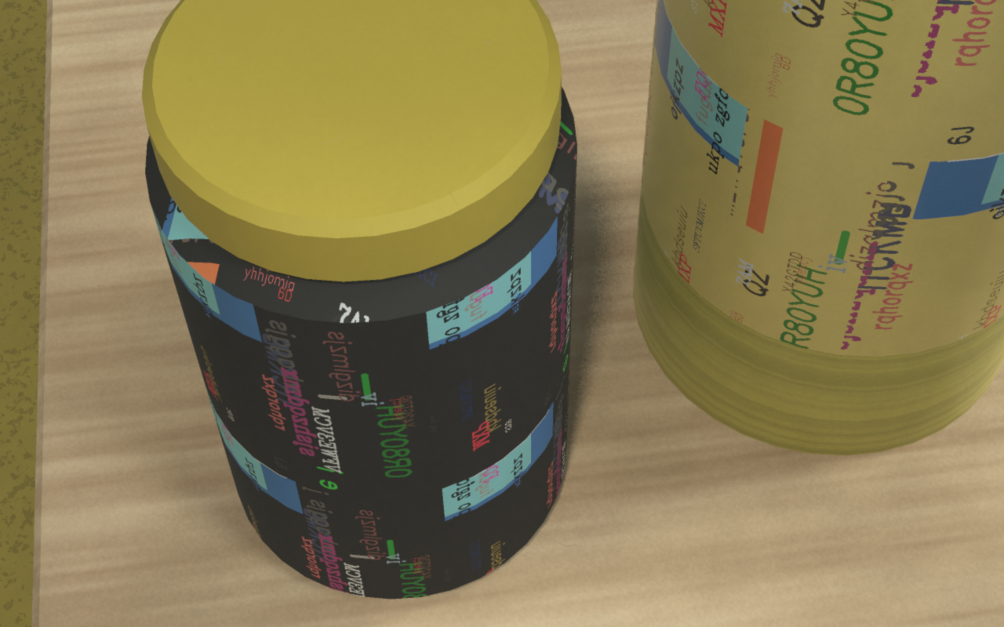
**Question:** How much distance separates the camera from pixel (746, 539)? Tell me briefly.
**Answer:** Somewhere near 357 millimetres.

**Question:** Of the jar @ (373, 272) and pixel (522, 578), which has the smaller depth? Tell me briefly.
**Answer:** The jar @ (373, 272), it seems.

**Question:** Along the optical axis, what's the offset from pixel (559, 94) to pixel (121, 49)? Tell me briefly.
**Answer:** Depth difference is 176 millimetres.

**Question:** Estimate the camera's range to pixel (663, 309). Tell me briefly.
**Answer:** Pixel (663, 309) sits about 364 millimetres away.

